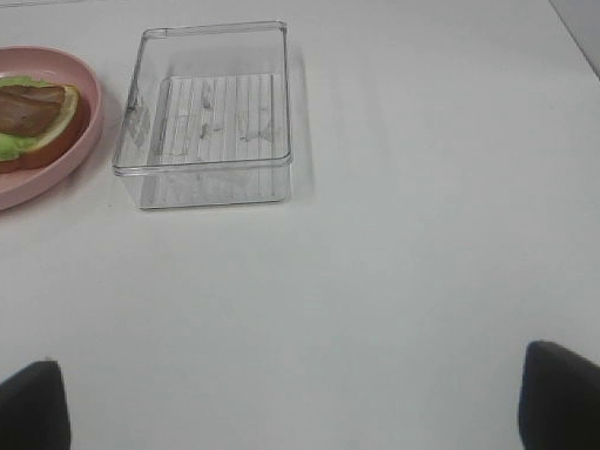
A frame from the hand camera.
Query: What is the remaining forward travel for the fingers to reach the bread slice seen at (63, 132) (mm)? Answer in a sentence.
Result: The remaining forward travel before the fingers are even with the bread slice seen at (63, 132) is 396mm.
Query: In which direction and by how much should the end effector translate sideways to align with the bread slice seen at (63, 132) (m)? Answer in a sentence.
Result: Taken left-right from the claw, the bread slice seen at (63, 132) is located 0.18m to the left.
